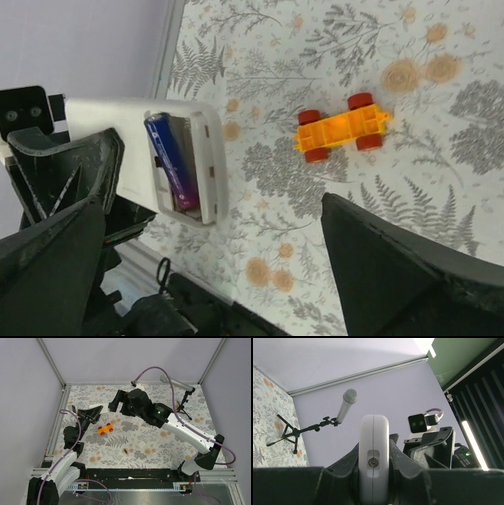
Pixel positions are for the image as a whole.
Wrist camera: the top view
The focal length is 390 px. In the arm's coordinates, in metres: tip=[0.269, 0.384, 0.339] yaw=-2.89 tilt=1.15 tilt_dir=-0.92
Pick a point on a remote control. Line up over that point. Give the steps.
Remote control: pixel (128, 148)
Going straight down, the gripper lands at: (221, 203)
Error right in the image ≈ -0.055 m
Error up in the image ≈ 0.028 m
Image right, in the arm's axes = (cos(yaw), sin(yaw)) = (cos(-2.89), sin(-2.89)) = (-0.969, -0.249)
Image up, in the arm's axes = (-sin(yaw), cos(yaw)) = (0.249, -0.969)
Move = error right × image right + error up × image up = -0.055 × (-0.969, -0.249) + 0.028 × (0.249, -0.969) = (0.060, -0.013) m
New position = tip + move = (0.269, 0.384) + (0.060, -0.013) = (0.329, 0.371) m
Distance to move = √(0.060² + (-0.013)²) = 0.061 m
Lined up before moving (within 0.02 m)? 0.061 ≥ 0.02, so no
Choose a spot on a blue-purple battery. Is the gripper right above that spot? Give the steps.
Blue-purple battery: pixel (169, 160)
Going straight down, the gripper lands at: (221, 203)
Error right in the image ≈ -0.019 m
Error up in the image ≈ 0.018 m
Image right, in the arm's axes = (cos(yaw), sin(yaw)) = (cos(-2.89), sin(-2.89)) = (-0.969, -0.249)
Image up, in the arm's axes = (-sin(yaw), cos(yaw)) = (0.249, -0.969)
Move = error right × image right + error up × image up = -0.019 × (-0.969, -0.249) + 0.018 × (0.249, -0.969) = (0.023, -0.013) m
New position = tip + move = (0.269, 0.384) + (0.023, -0.013) = (0.292, 0.371) m
Distance to move = √(0.023² + (-0.013)²) = 0.026 m
Lined up (within 0.02 m)? 0.026 ≥ 0.02, so no
